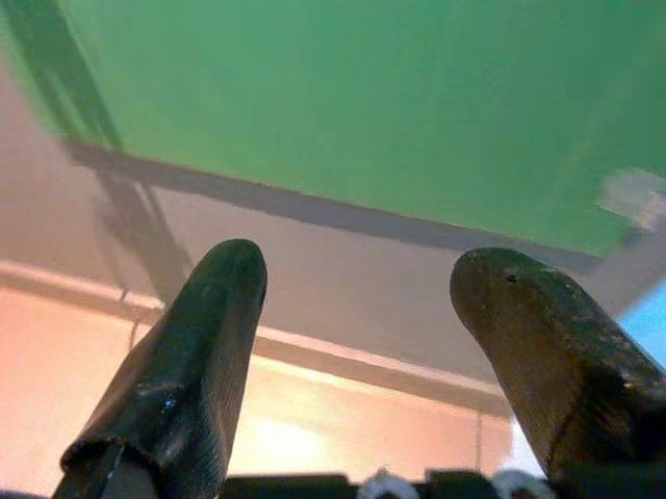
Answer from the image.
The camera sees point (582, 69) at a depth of 0.266 m.
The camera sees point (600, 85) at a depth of 0.271 m.
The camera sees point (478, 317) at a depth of 0.092 m.
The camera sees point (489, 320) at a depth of 0.087 m.
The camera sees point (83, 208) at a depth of 0.578 m.
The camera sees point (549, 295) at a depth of 0.070 m.
